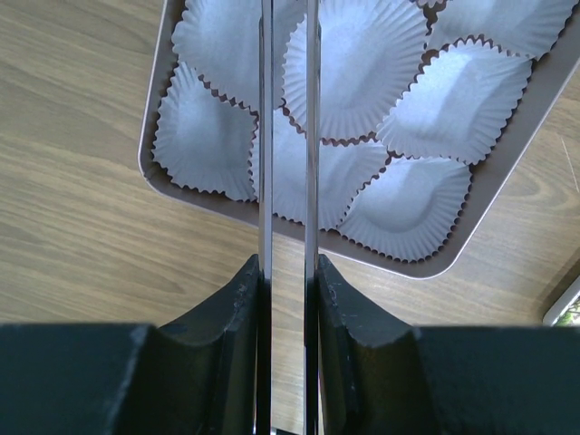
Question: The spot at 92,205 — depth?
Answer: 26.0 centimetres.

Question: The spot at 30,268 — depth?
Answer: 28.5 centimetres.

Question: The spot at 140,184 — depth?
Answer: 25.2 centimetres.

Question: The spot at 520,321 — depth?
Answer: 28.5 centimetres.

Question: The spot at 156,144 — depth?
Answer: 21.6 centimetres.

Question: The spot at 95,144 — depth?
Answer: 24.2 centimetres.

